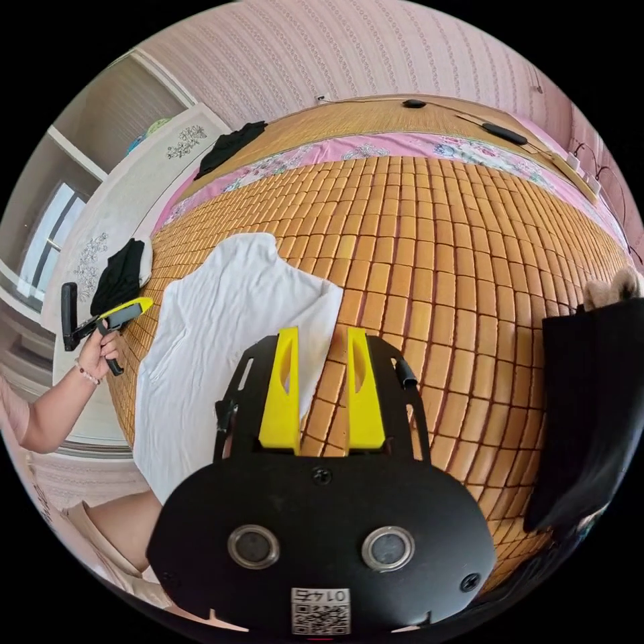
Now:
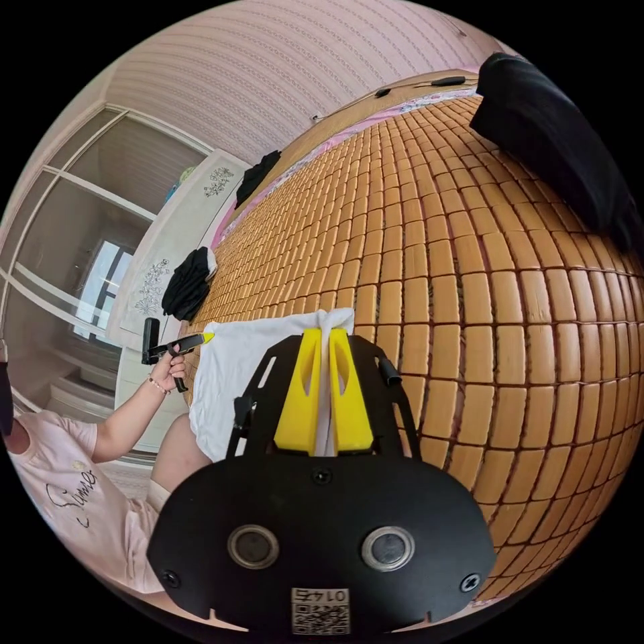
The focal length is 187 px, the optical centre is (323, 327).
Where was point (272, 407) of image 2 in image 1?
on the gripper
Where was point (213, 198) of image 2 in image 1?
[174, 162]
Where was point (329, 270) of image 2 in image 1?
hidden
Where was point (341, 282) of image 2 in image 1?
hidden
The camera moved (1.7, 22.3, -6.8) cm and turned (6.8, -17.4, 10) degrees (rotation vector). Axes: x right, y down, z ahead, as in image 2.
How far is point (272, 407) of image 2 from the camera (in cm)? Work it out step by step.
In image 1: it moves with the camera, so can't triangulate
Estimated depth ≈ 6.9 cm
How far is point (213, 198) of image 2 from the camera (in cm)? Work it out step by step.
In image 1: (174, 162)
Lens distortion: too large to triangulate
Estimated depth ≈ 113.3 cm
